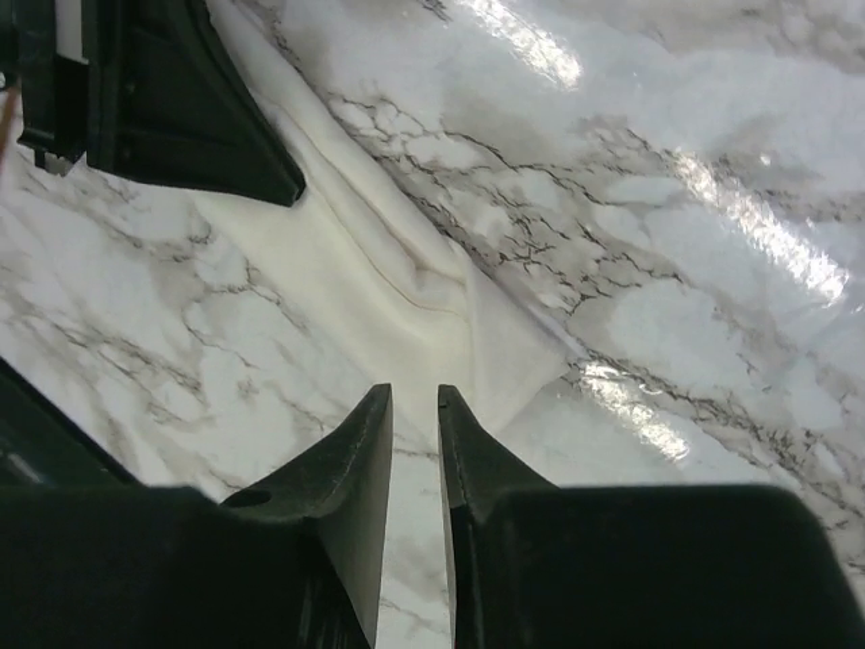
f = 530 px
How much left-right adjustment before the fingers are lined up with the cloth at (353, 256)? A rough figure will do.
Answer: Looks like 0.04 m to the left.
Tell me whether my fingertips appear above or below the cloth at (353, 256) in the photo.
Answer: In the photo, the fingertips are below the cloth at (353, 256).
